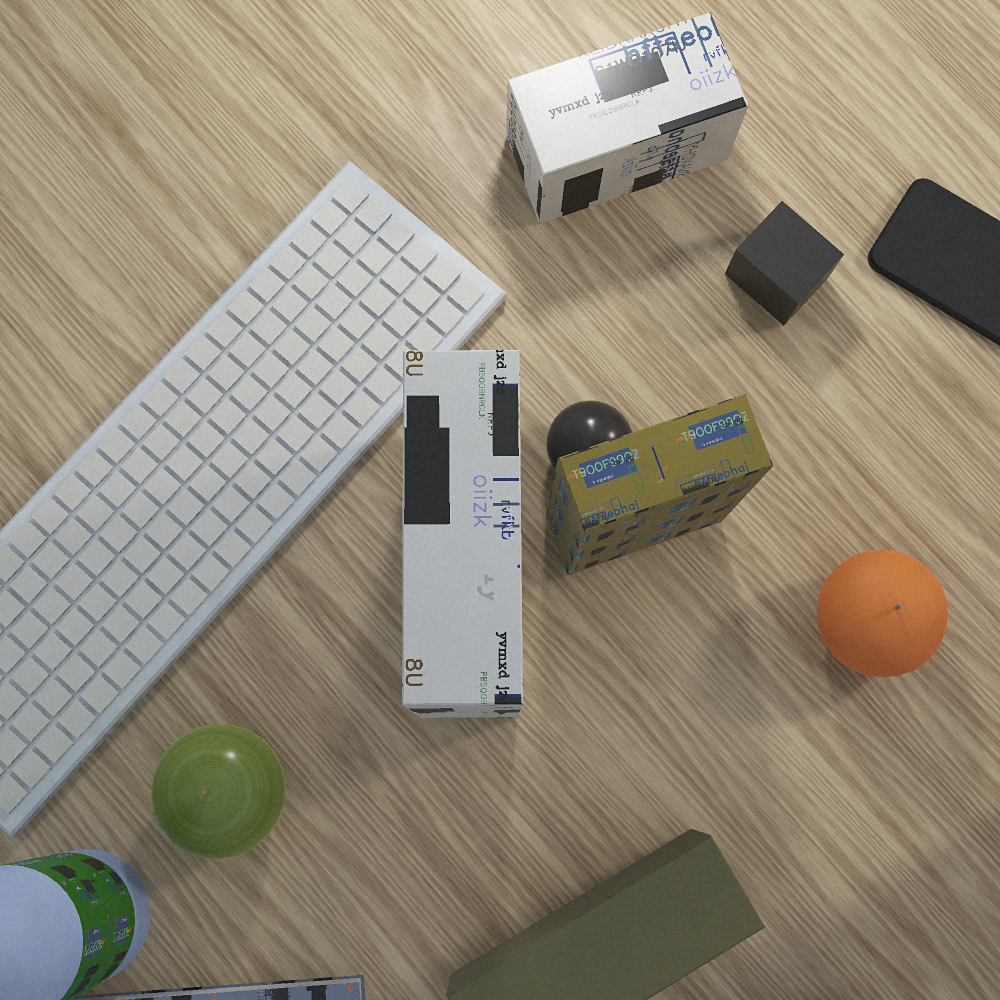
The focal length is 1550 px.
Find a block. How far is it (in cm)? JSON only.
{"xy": [783, 263], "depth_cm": 92.0}
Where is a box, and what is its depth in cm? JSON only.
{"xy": [624, 117], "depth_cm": 89.7}
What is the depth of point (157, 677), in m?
0.914
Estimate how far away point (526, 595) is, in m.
0.933
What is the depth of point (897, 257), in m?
0.962
